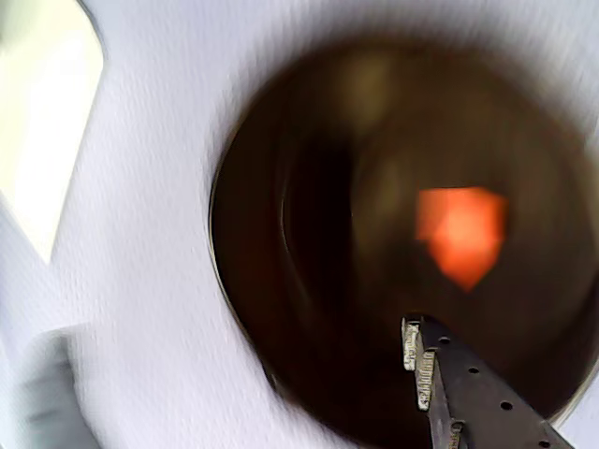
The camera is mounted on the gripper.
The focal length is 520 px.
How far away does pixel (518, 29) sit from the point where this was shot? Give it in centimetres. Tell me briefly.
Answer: Maybe 24.3 cm.
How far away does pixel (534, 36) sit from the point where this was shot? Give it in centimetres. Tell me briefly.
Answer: Maybe 24.1 cm.
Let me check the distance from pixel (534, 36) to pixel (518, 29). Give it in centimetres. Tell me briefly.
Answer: Approximately 1.0 cm.
